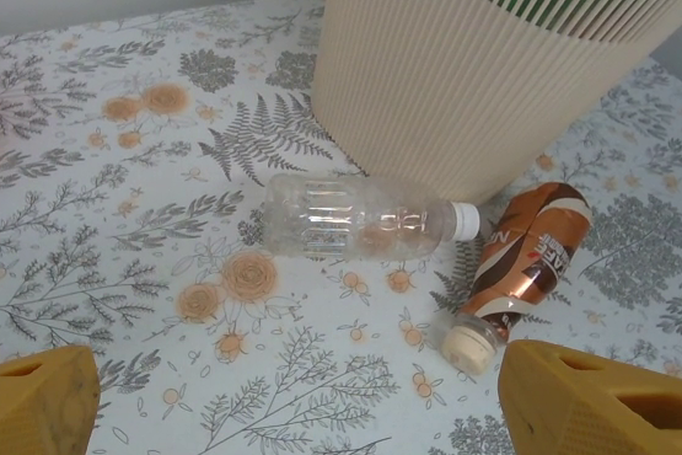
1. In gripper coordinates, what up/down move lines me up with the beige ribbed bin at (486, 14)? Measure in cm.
up by 4.4
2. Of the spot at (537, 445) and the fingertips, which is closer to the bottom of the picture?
the spot at (537, 445)
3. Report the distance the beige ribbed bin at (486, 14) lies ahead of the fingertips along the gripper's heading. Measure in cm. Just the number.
21.5
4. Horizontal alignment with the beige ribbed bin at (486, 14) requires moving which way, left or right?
right
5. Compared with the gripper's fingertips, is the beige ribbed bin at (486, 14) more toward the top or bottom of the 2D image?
top
